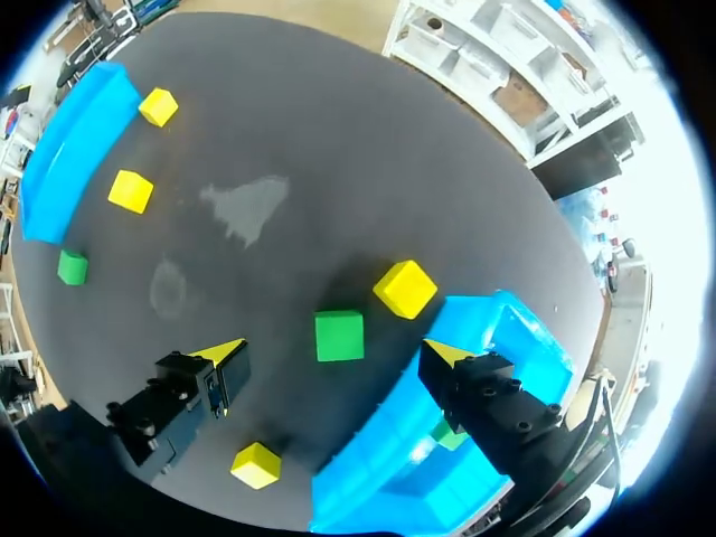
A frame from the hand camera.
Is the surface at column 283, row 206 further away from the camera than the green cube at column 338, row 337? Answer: yes
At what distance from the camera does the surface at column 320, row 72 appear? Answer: about 190 mm
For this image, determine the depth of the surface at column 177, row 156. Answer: about 165 mm
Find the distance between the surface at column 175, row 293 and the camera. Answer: about 156 mm
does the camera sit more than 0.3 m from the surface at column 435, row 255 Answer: no
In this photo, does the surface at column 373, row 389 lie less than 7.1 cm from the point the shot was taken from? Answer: no
